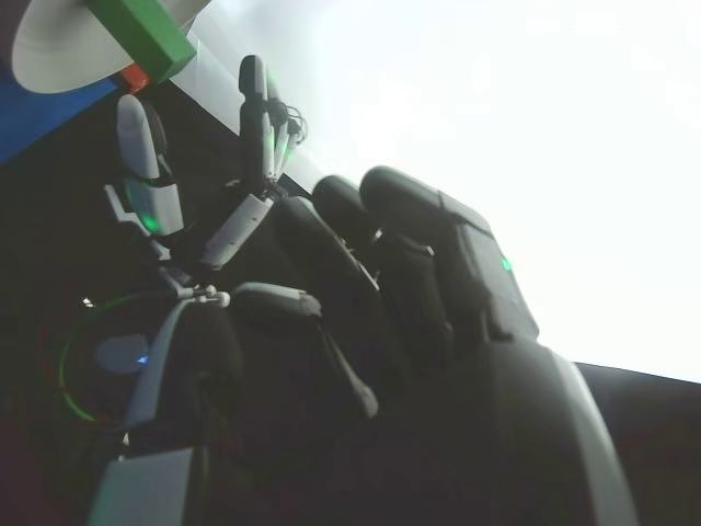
Is the spot at pixel <282, 48> nearer than 70 centimetres to the camera or not? Write 1 for yes and 0 for no.
1
Now find how far the spot at pixel <98, 172> is from the spot at pixel <354, 110>. Report lengths in centimeters. No need to be exact.
30 centimetres
Please tell me the depth of the spot at pixel <354, 110> as seen from the camera. Report lengths in centimeters. No need to be exact.
44 centimetres
What's the depth of the spot at pixel <98, 172> in this frame? Report lengths in centimeters. No need to be exact.
40 centimetres
